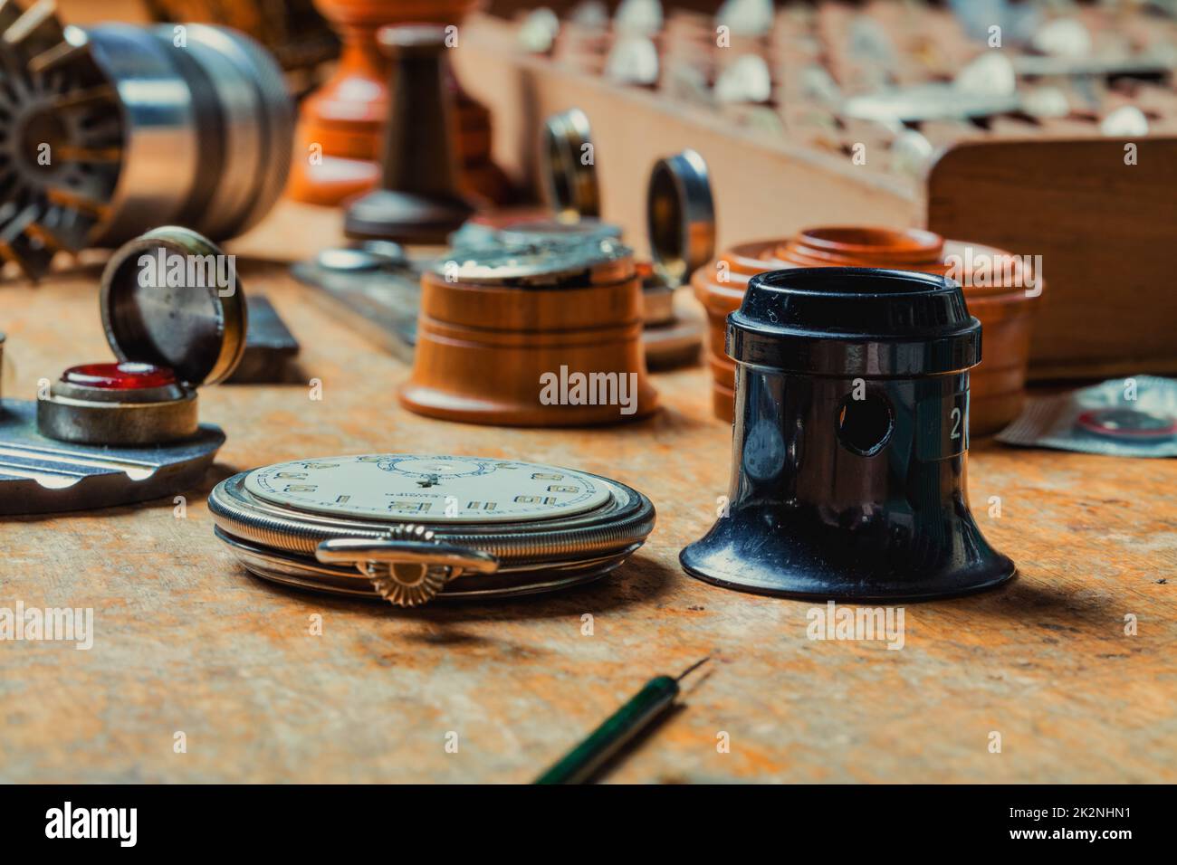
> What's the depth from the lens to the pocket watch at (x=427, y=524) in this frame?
Roughly 272 millimetres
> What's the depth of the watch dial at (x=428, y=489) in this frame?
Roughly 283 millimetres
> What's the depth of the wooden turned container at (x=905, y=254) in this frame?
Roughly 354 millimetres
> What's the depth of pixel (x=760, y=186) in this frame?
Roughly 460 millimetres
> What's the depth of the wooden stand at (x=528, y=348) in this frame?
Roughly 359 millimetres
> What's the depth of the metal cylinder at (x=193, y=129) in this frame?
Roughly 468 millimetres
